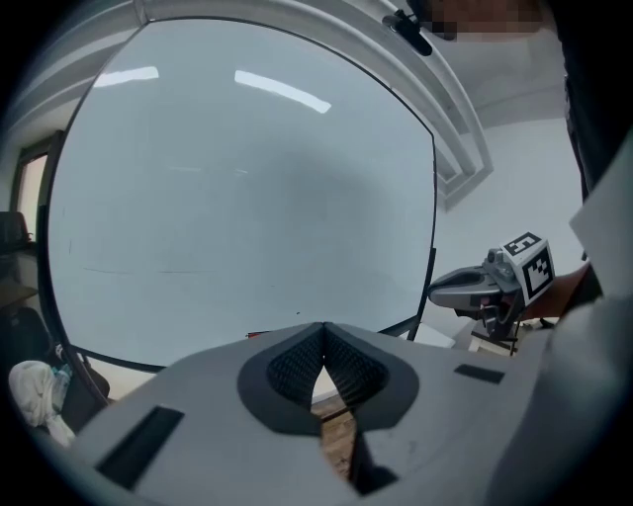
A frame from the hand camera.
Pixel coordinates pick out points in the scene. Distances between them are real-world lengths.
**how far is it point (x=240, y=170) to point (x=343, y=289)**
33.3 centimeters

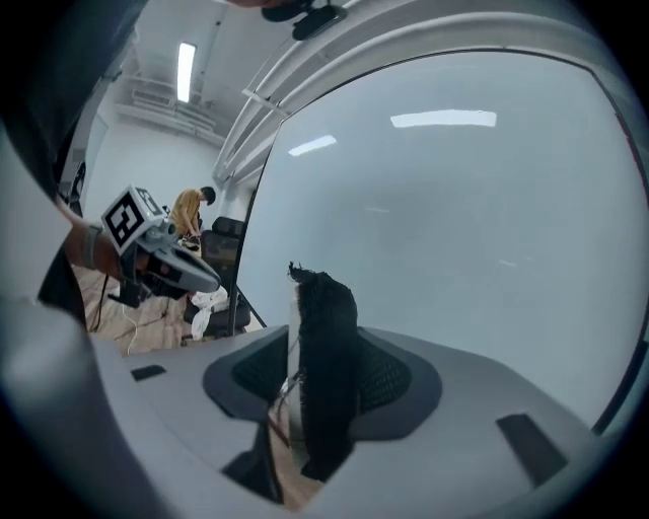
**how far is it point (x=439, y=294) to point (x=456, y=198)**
14.2 centimeters

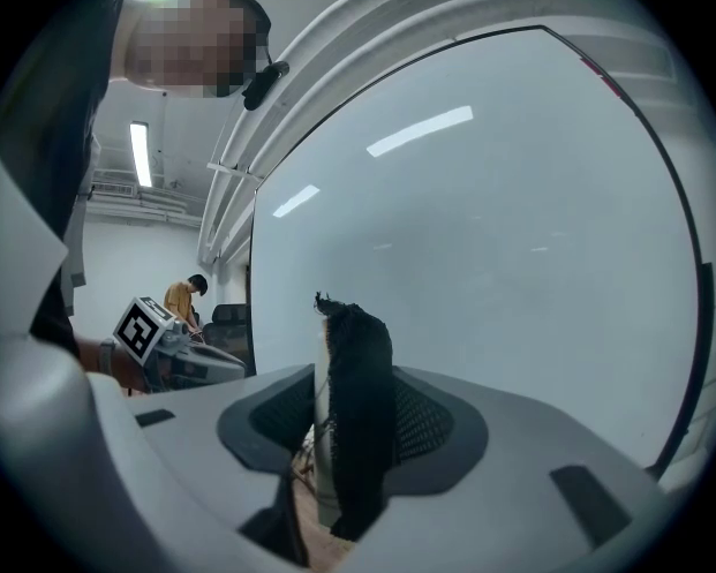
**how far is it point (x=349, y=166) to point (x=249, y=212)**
155.3 centimeters

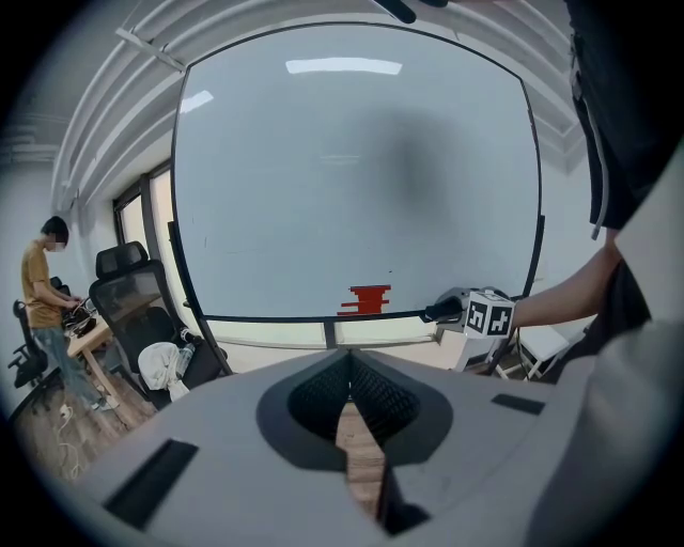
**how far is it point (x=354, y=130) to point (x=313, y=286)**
38.5 centimeters

